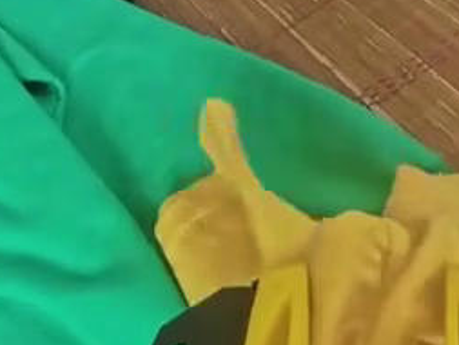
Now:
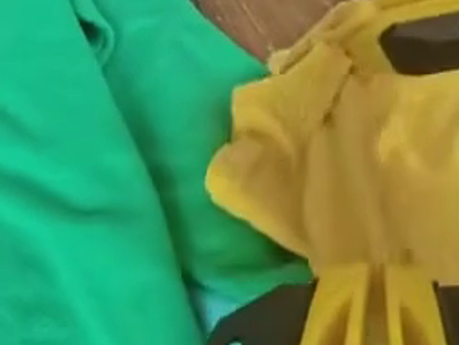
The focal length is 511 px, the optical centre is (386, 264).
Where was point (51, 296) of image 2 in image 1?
out of view
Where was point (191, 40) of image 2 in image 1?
[141, 57]
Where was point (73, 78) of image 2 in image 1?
[37, 146]
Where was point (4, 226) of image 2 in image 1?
[24, 309]
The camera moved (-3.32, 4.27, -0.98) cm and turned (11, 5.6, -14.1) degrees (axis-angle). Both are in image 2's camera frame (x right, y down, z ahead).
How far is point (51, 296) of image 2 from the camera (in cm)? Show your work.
In image 1: out of view, so can't triangulate
Depth by eye ≈ 25.3 cm
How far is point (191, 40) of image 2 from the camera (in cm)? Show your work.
In image 1: (141, 57)
Lens distortion: too large to triangulate
Depth by eye ≈ 38.6 cm
